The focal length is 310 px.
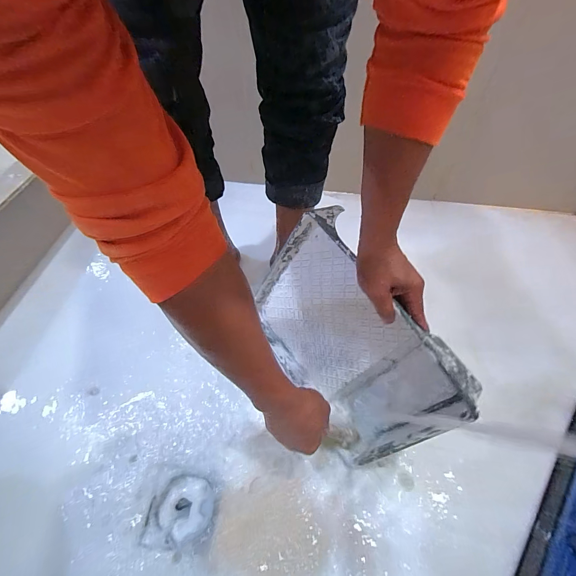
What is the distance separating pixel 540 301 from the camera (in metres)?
0.77

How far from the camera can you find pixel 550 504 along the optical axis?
504 mm

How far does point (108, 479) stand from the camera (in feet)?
1.75

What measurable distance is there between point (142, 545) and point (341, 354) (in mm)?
441

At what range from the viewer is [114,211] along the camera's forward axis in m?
0.22

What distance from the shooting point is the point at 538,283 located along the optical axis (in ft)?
2.62

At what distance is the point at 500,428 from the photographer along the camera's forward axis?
0.59m

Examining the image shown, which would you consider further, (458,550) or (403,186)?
(458,550)

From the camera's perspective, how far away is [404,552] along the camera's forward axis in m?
0.48

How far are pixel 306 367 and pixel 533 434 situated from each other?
1.444 ft

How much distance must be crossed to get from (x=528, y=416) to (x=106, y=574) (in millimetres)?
772

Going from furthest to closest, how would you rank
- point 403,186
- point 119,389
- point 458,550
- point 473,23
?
point 119,389
point 458,550
point 403,186
point 473,23

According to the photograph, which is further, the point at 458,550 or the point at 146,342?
the point at 146,342

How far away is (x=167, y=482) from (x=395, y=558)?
1.295 ft

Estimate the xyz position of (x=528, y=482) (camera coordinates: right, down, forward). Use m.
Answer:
(0.417, 0.336, 0.529)

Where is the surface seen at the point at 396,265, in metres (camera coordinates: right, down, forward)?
(0.134, -0.028, 0.376)

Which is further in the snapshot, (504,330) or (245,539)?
(504,330)

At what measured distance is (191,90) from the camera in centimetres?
77.8

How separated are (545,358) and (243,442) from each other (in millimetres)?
671

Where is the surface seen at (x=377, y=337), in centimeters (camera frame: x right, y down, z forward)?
(13.9, 7.6, 47.3)

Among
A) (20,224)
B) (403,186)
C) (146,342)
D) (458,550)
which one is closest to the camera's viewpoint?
(403,186)

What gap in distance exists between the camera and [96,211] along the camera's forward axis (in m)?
0.22

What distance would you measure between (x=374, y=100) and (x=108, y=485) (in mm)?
702
